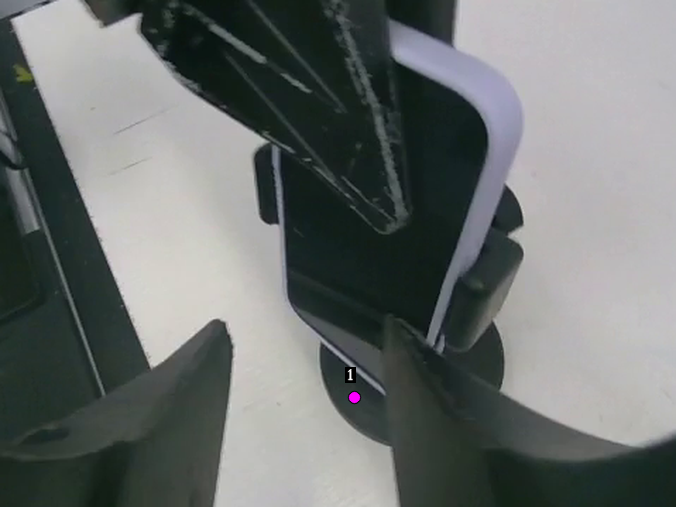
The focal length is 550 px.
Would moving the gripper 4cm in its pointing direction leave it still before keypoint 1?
yes
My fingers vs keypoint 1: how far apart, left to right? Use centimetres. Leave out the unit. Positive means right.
+2.6
